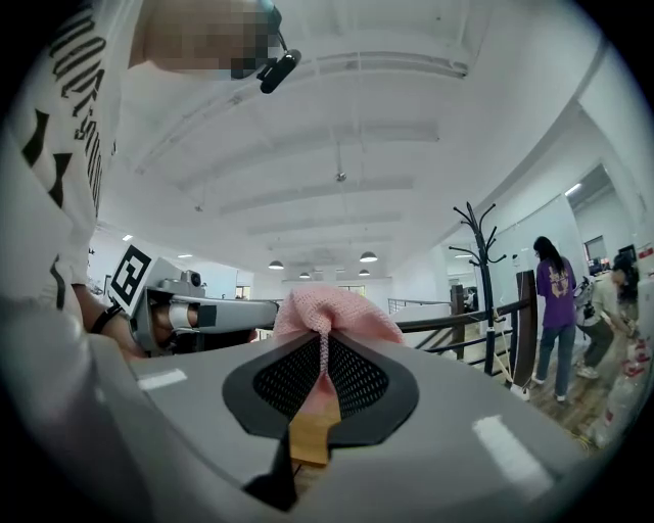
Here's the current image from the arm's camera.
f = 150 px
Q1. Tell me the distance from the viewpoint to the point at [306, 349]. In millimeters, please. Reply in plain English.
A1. The distance from the camera to the point at [306, 349] is 88 mm.

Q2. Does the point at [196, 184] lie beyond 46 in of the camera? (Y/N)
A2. Y

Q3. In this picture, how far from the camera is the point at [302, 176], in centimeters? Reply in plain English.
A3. Along the camera's viewing axis, the point at [302, 176] is 315.2 cm out.

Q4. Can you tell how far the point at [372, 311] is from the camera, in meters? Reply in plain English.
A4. The point at [372, 311] is at a depth of 0.107 m.

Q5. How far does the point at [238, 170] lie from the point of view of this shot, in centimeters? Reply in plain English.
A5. The point at [238, 170] is at a depth of 270.9 cm.

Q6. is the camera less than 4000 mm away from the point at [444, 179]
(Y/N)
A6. Y

